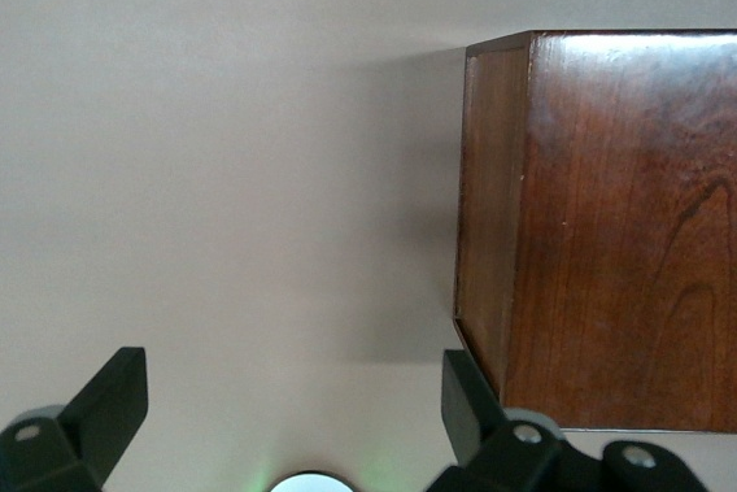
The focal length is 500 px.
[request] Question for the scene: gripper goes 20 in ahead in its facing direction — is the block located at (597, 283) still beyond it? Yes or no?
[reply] No
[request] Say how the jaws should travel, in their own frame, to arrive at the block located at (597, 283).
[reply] Right by 236 mm, down by 41 mm and forward by 250 mm
